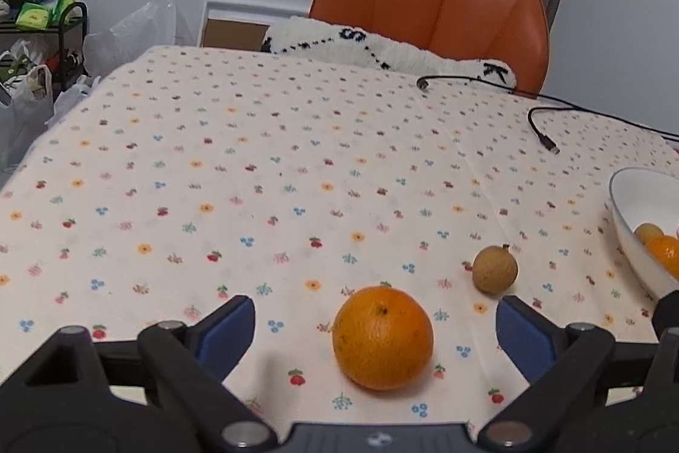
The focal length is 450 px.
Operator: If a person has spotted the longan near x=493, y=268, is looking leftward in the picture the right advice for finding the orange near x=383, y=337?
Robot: yes
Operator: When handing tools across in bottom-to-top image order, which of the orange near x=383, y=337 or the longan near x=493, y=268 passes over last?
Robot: the longan
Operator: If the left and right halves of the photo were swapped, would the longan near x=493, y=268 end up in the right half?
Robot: no
